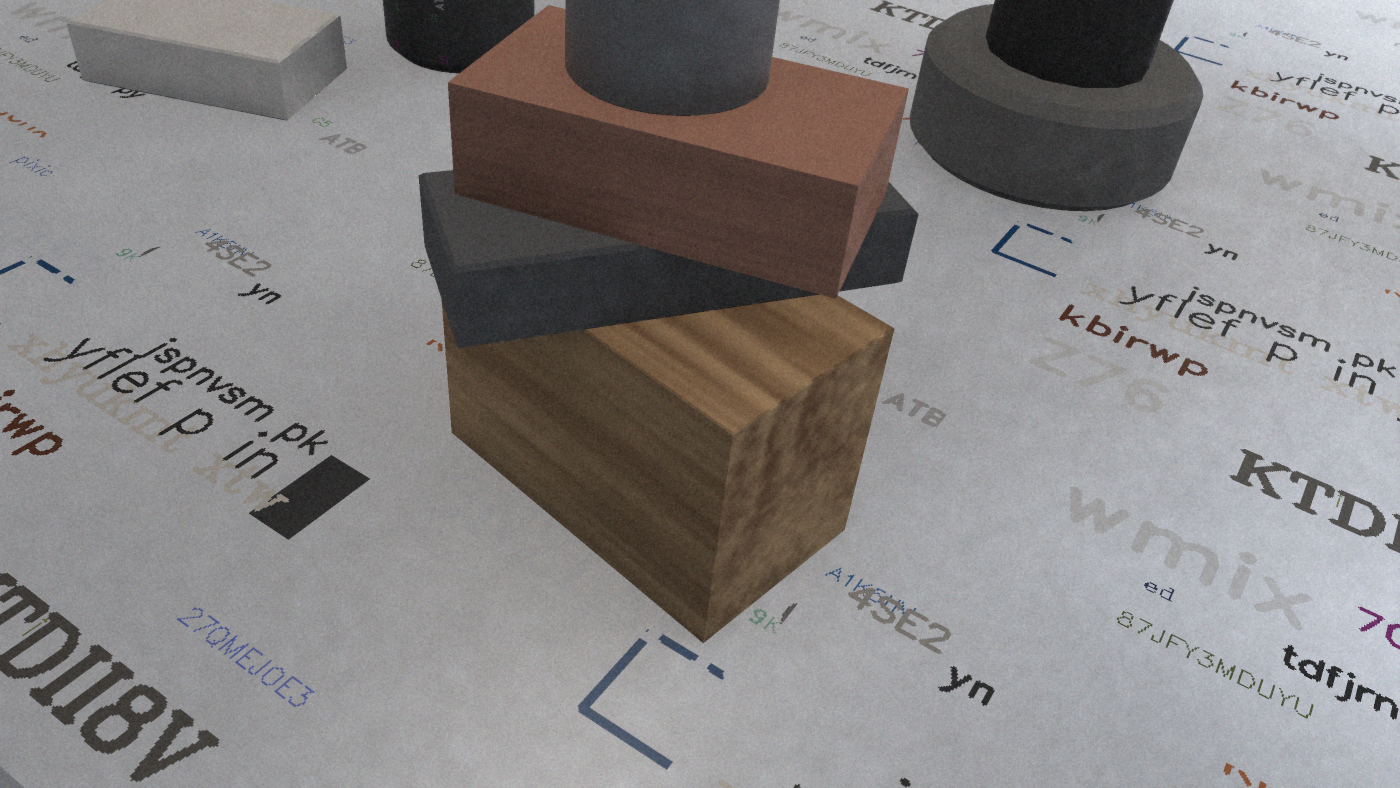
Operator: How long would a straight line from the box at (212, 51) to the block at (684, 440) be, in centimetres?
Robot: 24.5
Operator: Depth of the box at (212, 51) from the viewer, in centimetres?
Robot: 35.2
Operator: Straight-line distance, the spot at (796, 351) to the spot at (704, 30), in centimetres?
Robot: 5.8
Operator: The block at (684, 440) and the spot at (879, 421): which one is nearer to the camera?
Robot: block at (684, 440)
